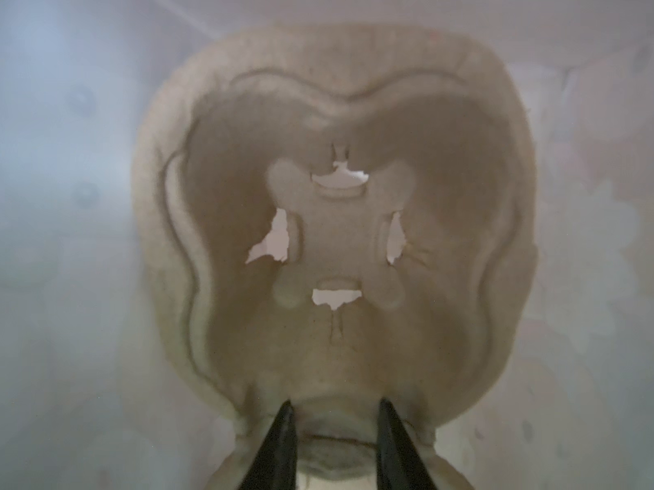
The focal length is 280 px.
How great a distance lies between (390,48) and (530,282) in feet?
0.239

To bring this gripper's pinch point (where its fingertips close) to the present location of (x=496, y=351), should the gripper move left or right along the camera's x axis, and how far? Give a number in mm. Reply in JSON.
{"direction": "right", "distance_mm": 52}

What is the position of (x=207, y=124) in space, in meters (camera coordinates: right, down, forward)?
(-0.030, -0.028, 0.072)

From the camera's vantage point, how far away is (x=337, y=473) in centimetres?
9.6

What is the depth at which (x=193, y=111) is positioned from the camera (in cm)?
6.8

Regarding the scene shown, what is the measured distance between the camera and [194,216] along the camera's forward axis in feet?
0.260

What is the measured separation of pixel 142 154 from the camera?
0.227 feet

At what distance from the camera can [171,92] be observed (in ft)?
0.217

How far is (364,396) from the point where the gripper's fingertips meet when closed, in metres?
0.012

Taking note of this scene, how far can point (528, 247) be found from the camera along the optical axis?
7.8 centimetres

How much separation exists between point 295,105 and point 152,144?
0.036 meters

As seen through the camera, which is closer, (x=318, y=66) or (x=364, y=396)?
(x=318, y=66)

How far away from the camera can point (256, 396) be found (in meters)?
0.097

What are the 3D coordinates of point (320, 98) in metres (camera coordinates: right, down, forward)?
(-0.001, -0.034, 0.071)

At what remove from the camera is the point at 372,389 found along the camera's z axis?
0.317ft

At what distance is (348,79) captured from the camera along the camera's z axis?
6.8cm

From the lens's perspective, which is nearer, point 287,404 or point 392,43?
point 392,43

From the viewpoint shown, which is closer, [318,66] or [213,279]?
[318,66]

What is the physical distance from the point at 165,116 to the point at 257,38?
0.089ft

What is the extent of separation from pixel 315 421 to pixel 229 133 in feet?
0.299

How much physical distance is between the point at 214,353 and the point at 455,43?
0.346ft

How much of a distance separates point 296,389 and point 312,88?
90 millimetres

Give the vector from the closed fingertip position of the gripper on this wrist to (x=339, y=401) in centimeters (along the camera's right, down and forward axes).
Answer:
(0.2, -0.3, 0.3)

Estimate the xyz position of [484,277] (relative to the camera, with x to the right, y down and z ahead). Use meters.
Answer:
(0.049, 0.010, 0.082)
